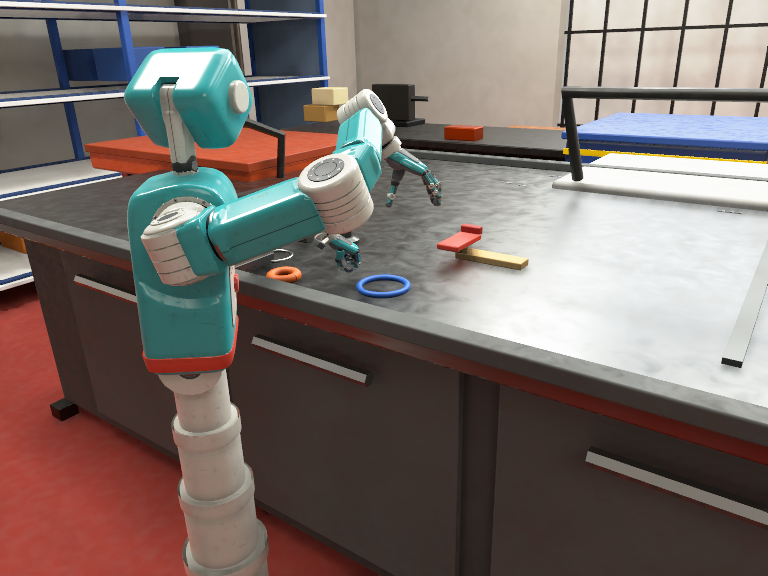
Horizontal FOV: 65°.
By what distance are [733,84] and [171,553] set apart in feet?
20.68

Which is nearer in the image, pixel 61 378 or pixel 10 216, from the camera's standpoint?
pixel 10 216

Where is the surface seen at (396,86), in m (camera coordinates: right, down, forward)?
(0.092, -1.489, 4.433)

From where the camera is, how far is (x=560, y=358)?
965 mm

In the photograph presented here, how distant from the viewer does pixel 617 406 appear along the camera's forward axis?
933mm

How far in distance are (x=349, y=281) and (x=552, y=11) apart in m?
5.89

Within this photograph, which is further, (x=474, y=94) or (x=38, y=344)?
(x=474, y=94)

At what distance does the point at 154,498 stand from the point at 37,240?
37.44 inches

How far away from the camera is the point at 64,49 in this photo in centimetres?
486.8

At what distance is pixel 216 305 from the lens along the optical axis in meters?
0.91

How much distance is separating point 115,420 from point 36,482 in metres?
0.33

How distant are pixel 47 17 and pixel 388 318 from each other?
4445 millimetres

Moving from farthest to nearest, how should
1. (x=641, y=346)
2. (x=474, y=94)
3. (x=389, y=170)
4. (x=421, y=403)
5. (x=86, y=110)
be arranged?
1. (x=474, y=94)
2. (x=86, y=110)
3. (x=389, y=170)
4. (x=421, y=403)
5. (x=641, y=346)

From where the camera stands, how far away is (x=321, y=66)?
5469mm

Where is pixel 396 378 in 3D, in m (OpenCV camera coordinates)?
(0.028, 0.205, 1.360)

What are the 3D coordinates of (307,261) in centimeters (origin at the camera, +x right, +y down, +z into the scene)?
(-19.8, -6.9, 155.2)

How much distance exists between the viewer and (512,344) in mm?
1015

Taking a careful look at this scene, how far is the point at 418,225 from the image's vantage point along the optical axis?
183.9 centimetres

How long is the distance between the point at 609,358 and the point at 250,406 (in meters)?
1.07

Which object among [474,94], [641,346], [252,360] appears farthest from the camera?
[474,94]

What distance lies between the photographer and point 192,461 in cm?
104.1

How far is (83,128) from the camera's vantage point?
5116 mm

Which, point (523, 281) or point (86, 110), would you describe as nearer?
point (523, 281)
